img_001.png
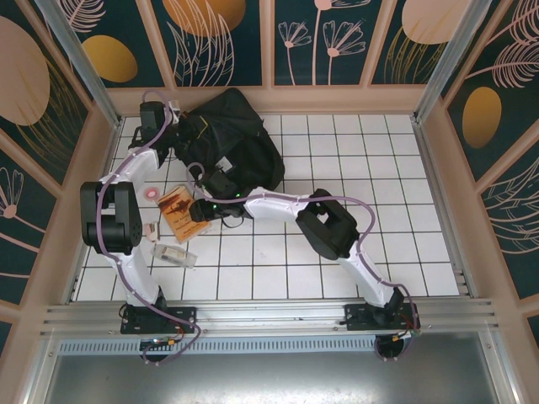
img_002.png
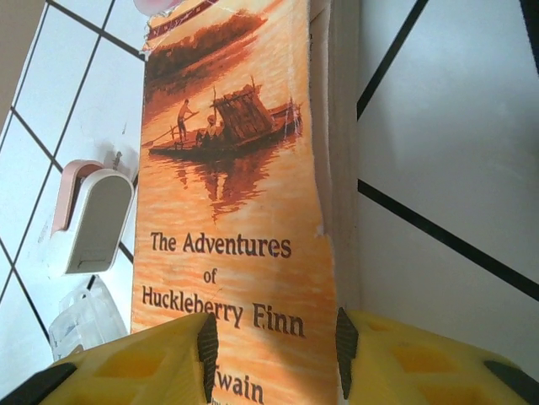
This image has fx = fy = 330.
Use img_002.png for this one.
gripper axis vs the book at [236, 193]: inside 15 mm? no
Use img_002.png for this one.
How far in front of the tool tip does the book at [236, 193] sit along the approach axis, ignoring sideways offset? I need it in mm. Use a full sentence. Looking down the gripper's axis, the fingertips are behind the book at [236, 193] by 45 mm.
